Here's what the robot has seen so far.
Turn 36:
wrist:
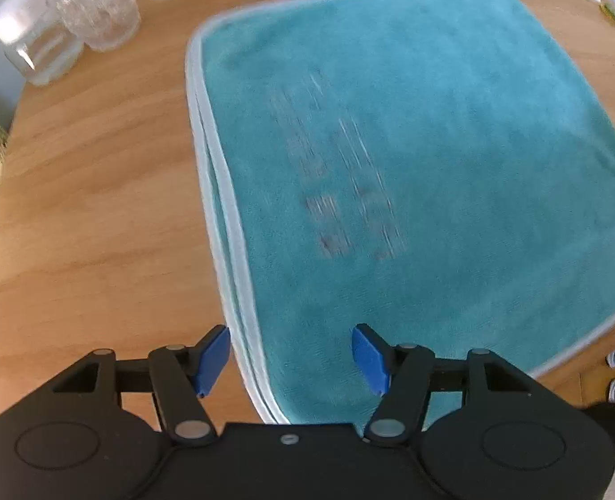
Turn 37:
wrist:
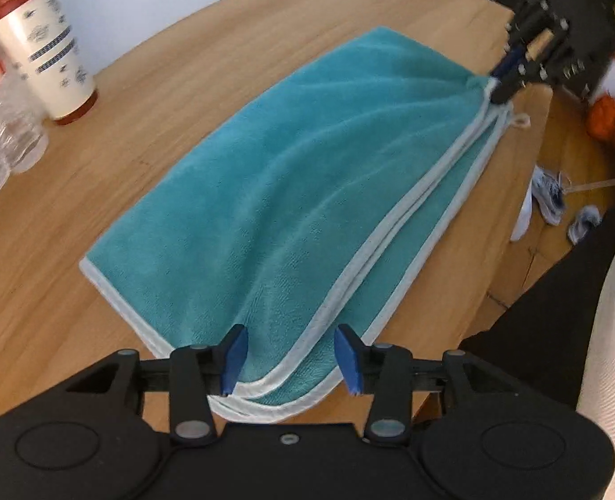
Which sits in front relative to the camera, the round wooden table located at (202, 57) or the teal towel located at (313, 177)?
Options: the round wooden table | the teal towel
the teal towel
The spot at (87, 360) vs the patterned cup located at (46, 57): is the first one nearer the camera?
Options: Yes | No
Yes
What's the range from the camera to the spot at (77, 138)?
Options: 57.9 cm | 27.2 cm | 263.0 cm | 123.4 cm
27.2 cm
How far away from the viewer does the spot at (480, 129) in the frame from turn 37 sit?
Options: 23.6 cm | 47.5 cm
23.6 cm
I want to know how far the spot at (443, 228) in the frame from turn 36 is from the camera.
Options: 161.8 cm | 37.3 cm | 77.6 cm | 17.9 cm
17.9 cm
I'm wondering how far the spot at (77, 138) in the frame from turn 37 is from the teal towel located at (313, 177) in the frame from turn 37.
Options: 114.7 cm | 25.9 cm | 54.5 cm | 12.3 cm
25.9 cm
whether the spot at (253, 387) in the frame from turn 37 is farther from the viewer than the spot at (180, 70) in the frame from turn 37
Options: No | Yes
No
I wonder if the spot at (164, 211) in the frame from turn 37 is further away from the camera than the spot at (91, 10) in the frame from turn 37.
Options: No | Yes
No
